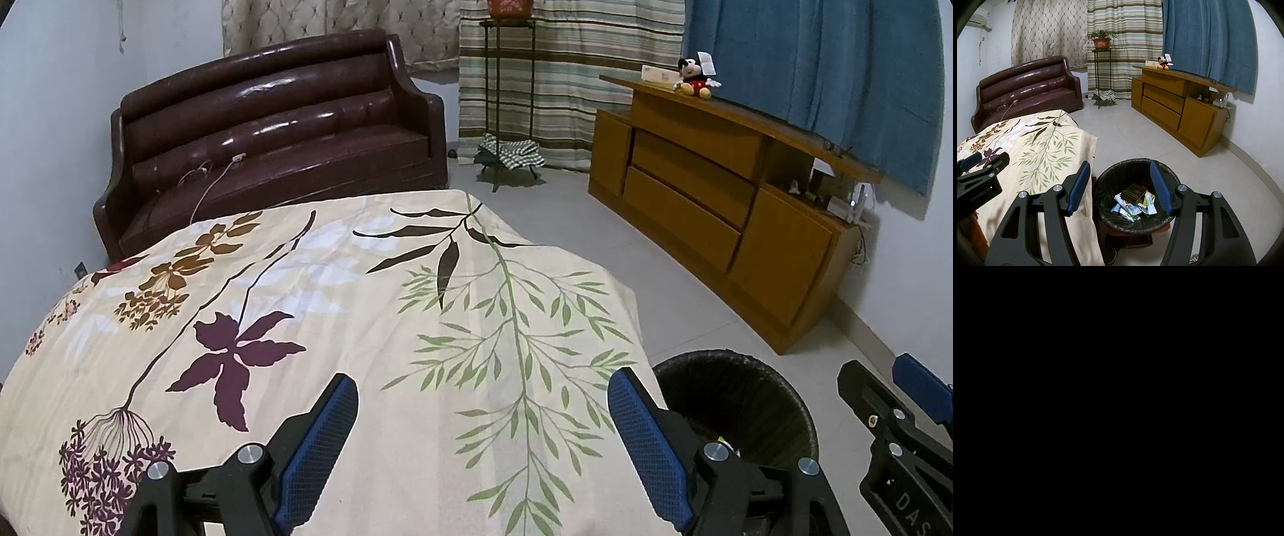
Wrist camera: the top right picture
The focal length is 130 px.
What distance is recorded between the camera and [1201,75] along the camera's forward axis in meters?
1.226

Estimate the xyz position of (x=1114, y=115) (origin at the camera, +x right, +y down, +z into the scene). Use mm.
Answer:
(-98, -242, 1834)

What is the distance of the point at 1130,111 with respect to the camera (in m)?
1.935

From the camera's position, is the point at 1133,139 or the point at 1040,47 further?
the point at 1040,47

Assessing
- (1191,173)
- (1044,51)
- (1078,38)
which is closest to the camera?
(1191,173)

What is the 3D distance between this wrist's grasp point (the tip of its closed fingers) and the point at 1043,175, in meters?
0.192

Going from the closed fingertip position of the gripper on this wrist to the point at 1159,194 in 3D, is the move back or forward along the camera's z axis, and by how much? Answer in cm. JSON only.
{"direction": "back", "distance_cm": 4.3}

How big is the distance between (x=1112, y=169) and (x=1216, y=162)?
1161 mm

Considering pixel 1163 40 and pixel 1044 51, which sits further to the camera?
pixel 1044 51

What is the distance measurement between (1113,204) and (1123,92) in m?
2.157

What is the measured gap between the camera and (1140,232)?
0.216 m

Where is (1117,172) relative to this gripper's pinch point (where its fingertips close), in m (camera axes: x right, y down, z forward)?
(-0.011, 0.100, 0.277)

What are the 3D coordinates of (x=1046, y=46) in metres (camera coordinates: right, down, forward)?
(-1.393, -1.605, 1.649)

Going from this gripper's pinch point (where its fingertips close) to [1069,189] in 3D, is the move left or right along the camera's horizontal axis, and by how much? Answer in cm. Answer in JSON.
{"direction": "left", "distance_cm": 3.7}

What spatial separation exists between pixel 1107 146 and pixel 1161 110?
74.9cm

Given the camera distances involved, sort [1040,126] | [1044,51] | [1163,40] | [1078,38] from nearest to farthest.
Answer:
[1040,126] → [1163,40] → [1044,51] → [1078,38]

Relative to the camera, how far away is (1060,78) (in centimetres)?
197.7

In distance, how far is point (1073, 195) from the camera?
0.235ft

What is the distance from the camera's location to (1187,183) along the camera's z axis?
0.835 m

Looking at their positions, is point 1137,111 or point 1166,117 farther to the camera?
point 1137,111

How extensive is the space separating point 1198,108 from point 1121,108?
1.290 m

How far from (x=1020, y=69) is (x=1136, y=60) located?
2.077 metres

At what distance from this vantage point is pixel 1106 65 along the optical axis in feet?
6.508

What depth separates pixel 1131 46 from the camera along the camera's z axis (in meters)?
1.803

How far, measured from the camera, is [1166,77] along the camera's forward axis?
1.146 meters

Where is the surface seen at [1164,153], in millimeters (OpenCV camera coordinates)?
(421, 206, 1140)

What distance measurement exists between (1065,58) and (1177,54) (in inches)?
77.45
